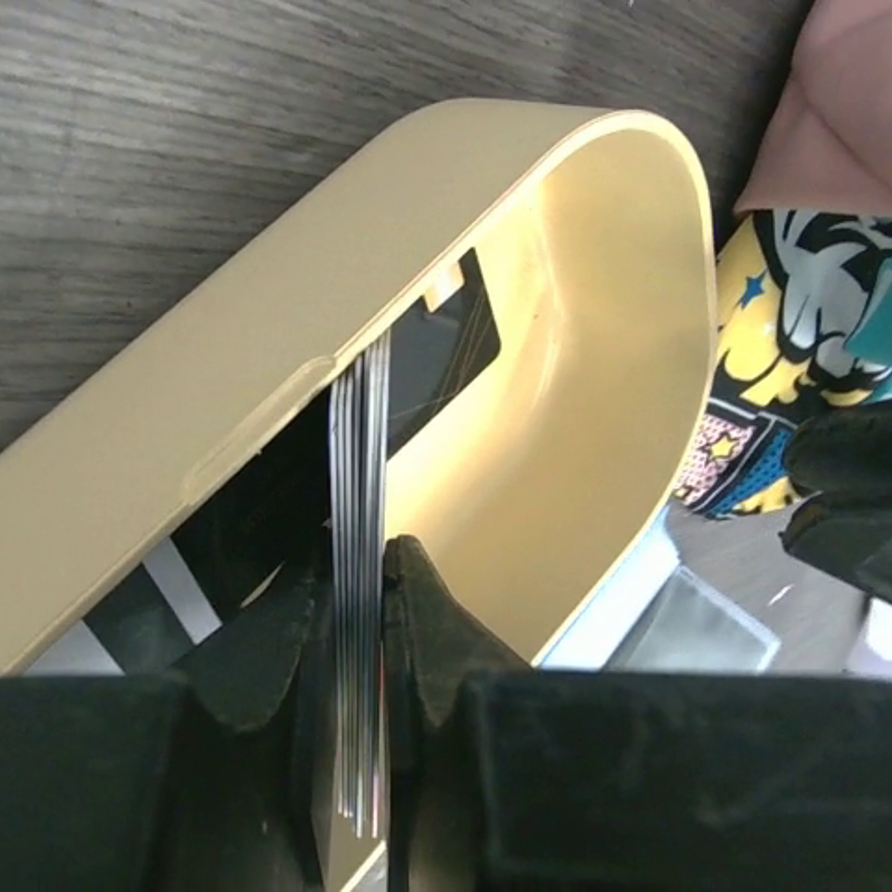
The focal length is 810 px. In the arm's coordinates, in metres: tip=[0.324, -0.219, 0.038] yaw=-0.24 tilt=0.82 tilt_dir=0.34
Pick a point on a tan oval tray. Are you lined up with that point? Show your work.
Tan oval tray: pixel (508, 463)
Going straight down, the gripper lands at: (280, 501)
Gap right in the picture ≈ 0.061 m
Gap up in the picture ≈ -0.009 m (measured in the arm's xy plane; from this camera angle, the point appears above the landing spot)
Picture right, in the arm's axes = (cos(yaw), sin(yaw)) = (cos(-0.24), sin(-0.24)) = (0.971, -0.238)
Picture up, in the arm's axes = (-sin(yaw), cos(yaw)) = (0.238, 0.971)
Move = gap right × picture right + gap up × picture up = 0.061 × (0.971, -0.238) + (-0.009) × (0.238, 0.971) = (0.057, -0.023) m
New position = tip + move = (0.324, -0.219) + (0.057, -0.023) = (0.381, -0.242) m
Length of the move = √(0.057² + (-0.023)²) = 0.061 m
Lined up (within 0.02 m)? 0.061 ≥ 0.02, so no
